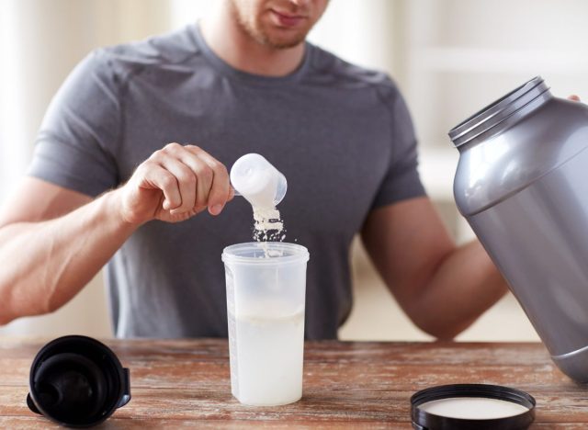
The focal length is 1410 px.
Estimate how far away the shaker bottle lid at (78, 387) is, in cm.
147.0
